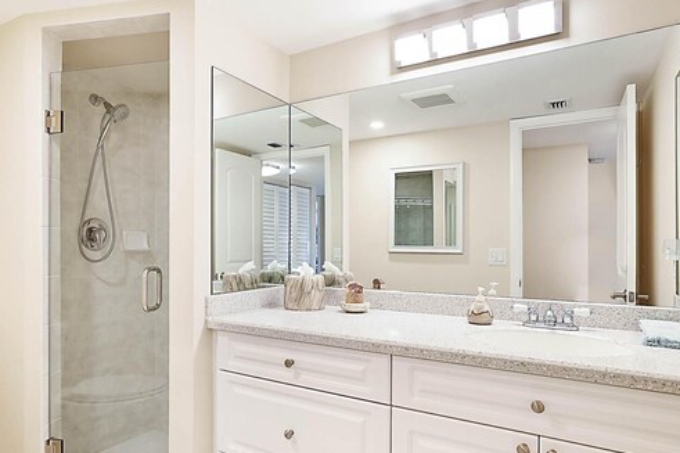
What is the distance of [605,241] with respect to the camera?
179 centimetres

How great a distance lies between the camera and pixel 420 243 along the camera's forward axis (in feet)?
6.89

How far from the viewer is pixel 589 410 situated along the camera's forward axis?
119cm

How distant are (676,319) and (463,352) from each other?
0.86m

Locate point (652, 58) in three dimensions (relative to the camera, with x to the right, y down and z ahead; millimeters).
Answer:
(1099, -590, 1726)

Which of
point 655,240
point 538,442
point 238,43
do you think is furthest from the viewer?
point 238,43

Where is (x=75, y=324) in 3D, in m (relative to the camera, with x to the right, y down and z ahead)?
(-1.31, 0.49, 2.09)

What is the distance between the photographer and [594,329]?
175 cm

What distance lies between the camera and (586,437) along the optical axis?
119 cm

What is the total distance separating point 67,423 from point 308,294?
4.30ft

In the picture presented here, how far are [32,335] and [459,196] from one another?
199 centimetres

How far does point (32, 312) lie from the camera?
1.86 meters

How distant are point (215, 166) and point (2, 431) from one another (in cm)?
159

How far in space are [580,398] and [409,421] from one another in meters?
0.48

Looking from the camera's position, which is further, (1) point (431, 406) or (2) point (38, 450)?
(2) point (38, 450)

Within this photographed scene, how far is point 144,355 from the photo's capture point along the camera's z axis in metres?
2.22

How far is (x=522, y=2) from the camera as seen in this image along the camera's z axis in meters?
1.88

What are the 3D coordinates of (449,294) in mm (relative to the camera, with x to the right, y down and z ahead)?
(473, 301, 2013)

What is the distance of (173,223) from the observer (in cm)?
179

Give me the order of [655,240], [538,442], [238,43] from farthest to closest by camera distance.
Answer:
1. [238,43]
2. [655,240]
3. [538,442]

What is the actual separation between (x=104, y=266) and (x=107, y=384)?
24.6 inches

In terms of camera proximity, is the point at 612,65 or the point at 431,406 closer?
the point at 431,406
